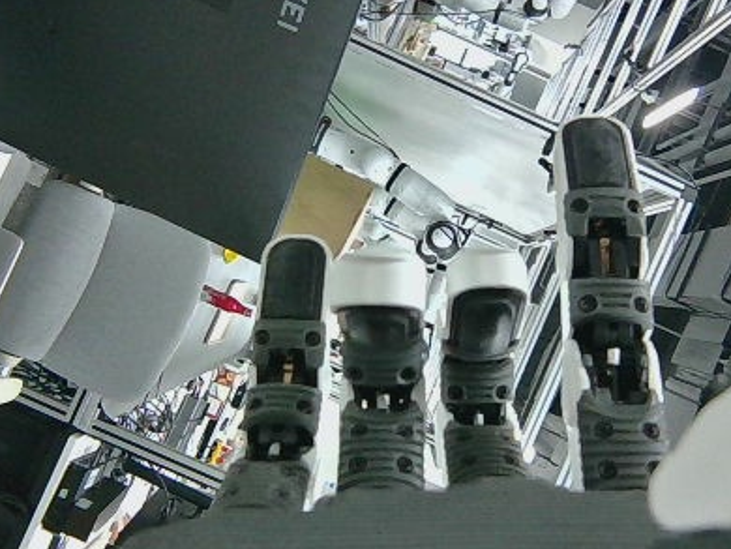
- Tell me which of the dark monitor located at (182,2) and point (610,283) sits nearer to the lens.
- point (610,283)
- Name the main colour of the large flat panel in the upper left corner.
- Dark grey or black
- Which would the camera see as farther away: point (212,546) or point (4,435)?
- point (4,435)
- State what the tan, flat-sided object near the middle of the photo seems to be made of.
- Cardboard, by the look of it
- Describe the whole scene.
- A robotic hand with dark, jointed fingers and white casings reaches up from the bottom of the view, with two fingers extended and two curled. Behind it are a large dark panel, a tan box-like object, a pale tabletop and white robotic arm parts. The surroundings look like a cluttered lab or workshop with metal framing, cables and bright lights.
- Can you tell me whether point (47,385) or point (218,49) is closer to the camera?
- point (218,49)
